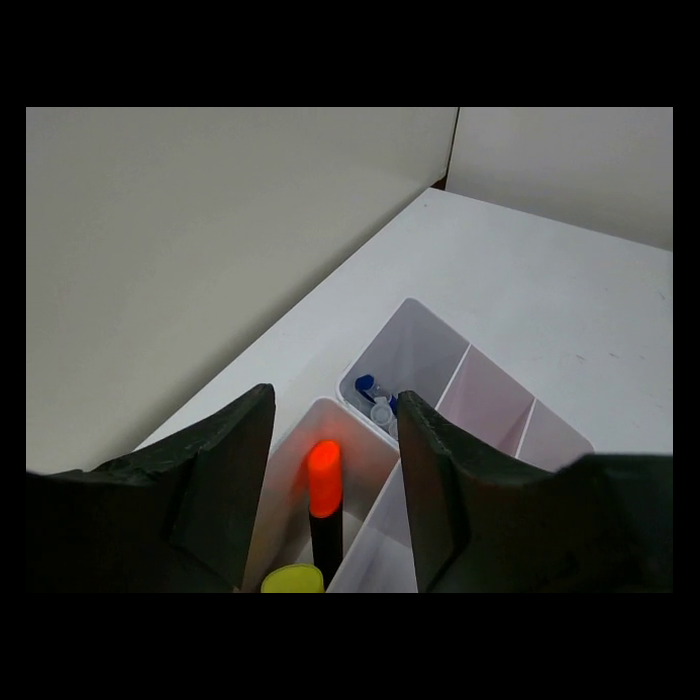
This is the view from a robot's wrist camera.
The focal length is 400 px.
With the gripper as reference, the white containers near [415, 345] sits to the right.
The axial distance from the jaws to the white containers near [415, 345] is ninety-seven millimetres.
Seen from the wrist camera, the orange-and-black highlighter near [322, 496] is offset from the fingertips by eight millimetres to the left.
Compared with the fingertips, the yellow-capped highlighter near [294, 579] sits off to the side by seventeen millimetres to the left.
